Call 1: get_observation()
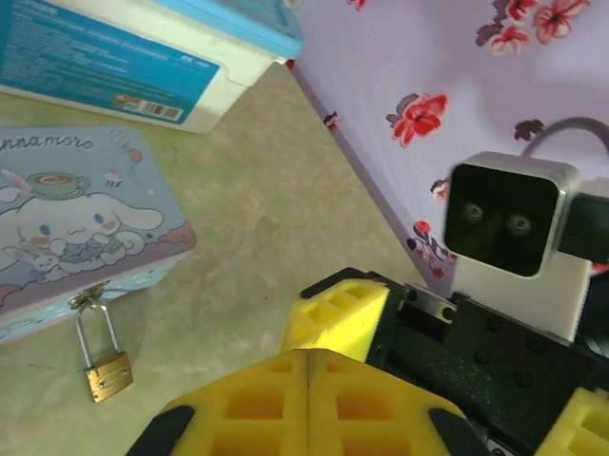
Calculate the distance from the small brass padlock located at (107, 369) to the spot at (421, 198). 60.8 cm
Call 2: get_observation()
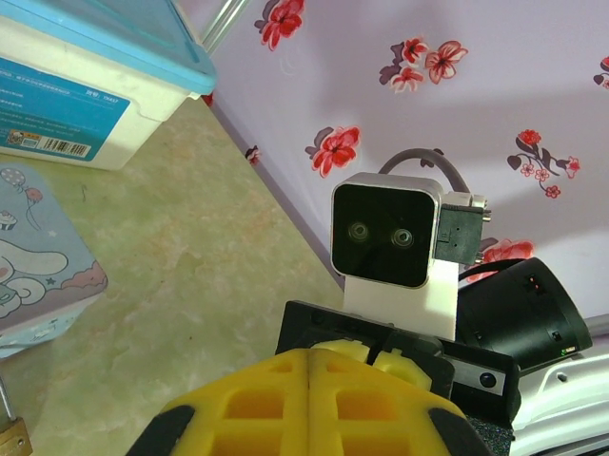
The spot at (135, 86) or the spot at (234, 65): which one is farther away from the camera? the spot at (234, 65)
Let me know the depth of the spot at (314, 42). 71.7 cm
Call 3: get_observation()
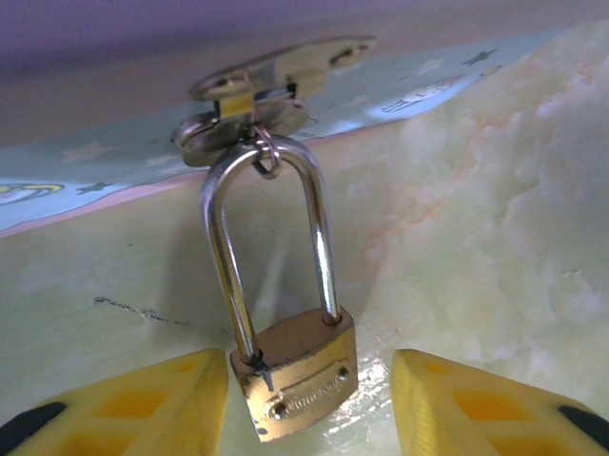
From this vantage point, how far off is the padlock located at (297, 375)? 8.4 cm
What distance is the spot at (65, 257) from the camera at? 8.8 cm
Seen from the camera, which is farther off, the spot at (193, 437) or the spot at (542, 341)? the spot at (542, 341)
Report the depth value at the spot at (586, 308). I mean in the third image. 14.8 cm
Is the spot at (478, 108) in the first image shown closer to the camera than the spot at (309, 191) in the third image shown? no
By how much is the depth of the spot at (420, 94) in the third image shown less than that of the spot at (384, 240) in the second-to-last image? 6.4 cm
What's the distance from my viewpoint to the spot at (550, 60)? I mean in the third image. 15.3 cm
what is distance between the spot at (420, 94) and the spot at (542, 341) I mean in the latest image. 10.9 cm
